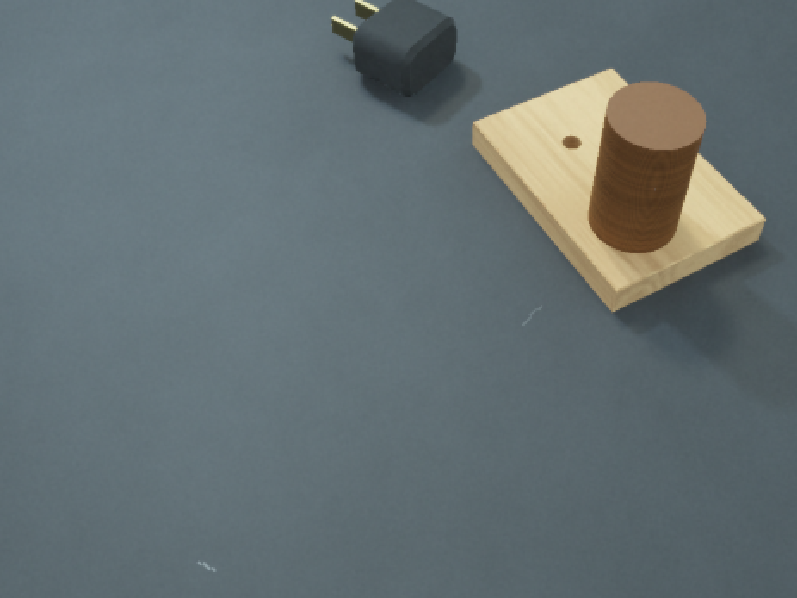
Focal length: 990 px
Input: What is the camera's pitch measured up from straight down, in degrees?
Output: roughly 37 degrees
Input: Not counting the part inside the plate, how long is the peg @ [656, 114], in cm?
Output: roughly 4.2 centimeters
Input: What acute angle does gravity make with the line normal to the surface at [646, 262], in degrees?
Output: roughly 1 degree
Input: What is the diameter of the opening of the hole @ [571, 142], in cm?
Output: roughly 0.6 centimeters
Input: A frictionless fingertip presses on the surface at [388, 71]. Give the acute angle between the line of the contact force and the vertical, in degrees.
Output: roughly 89 degrees
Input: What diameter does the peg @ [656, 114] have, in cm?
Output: roughly 2.7 centimeters
